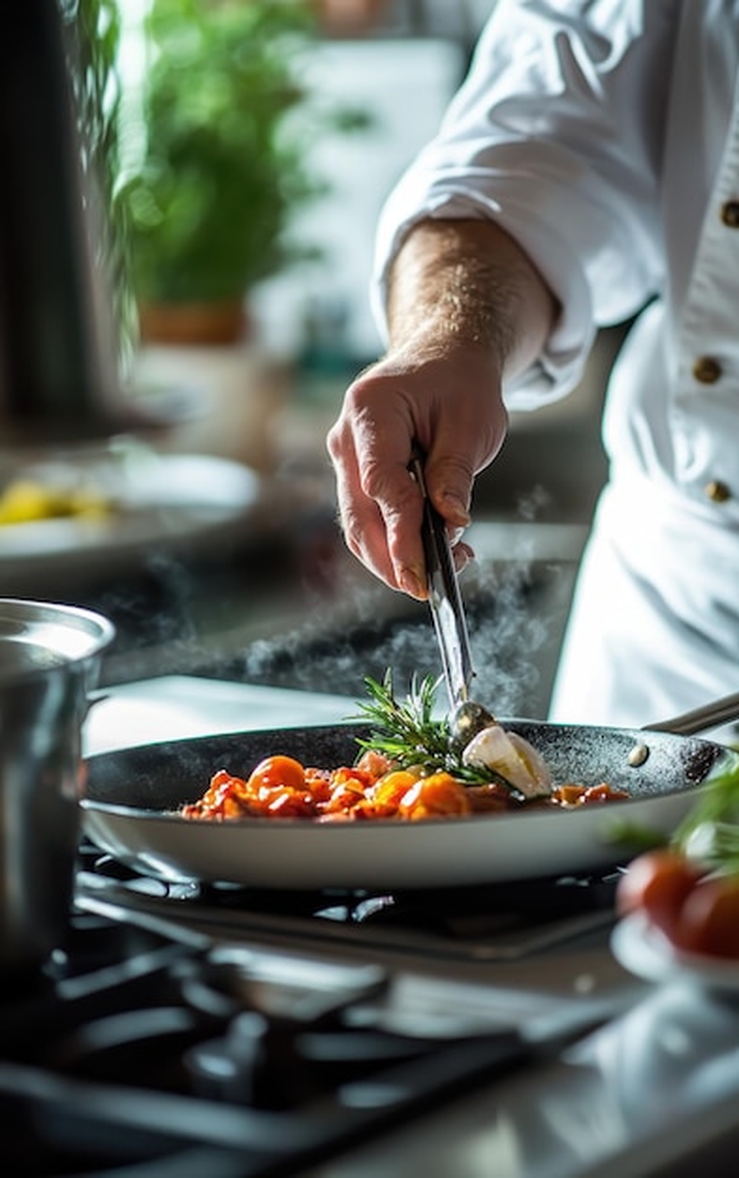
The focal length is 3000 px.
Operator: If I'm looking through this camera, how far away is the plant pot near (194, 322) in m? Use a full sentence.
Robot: The camera sees the plant pot near (194, 322) at a depth of 4.33m.
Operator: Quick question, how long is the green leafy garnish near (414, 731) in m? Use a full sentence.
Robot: The length of the green leafy garnish near (414, 731) is about 0.09m.
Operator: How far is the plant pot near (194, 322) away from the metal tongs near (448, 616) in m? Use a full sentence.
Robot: The metal tongs near (448, 616) lies at a distance from the plant pot near (194, 322) of about 2.90m.
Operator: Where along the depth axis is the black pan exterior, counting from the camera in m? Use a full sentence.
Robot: From where the picture was taken, the black pan exterior is about 1.51m away.
